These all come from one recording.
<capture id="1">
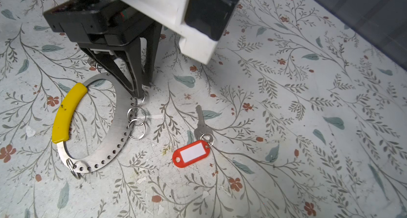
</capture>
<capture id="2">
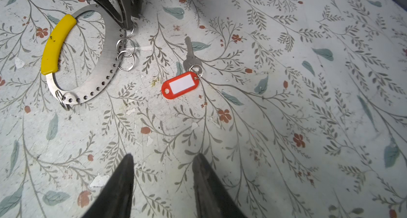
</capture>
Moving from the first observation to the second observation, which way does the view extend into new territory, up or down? down
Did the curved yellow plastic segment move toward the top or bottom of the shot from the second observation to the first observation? bottom
